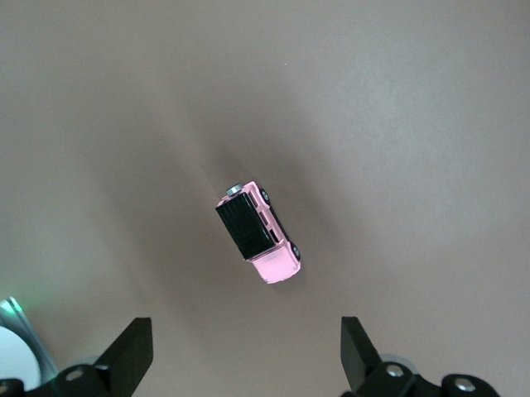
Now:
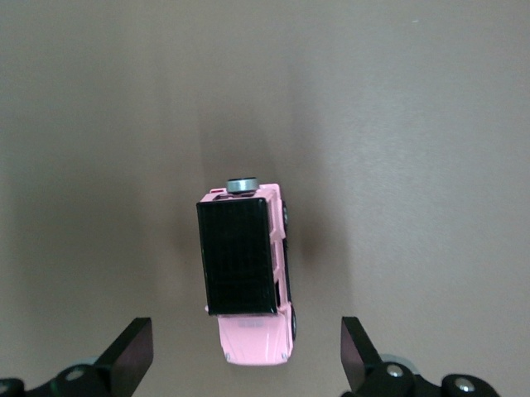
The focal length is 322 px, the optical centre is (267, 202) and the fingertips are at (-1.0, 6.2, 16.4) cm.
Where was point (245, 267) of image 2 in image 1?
[250, 229]
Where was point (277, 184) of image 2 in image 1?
[252, 181]
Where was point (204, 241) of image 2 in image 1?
[226, 224]
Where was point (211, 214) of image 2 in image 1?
[224, 211]
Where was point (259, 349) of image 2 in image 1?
[280, 270]
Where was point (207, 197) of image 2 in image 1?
[220, 203]
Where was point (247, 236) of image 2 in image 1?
[244, 213]
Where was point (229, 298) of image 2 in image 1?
[250, 248]
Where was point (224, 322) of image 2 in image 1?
[256, 262]
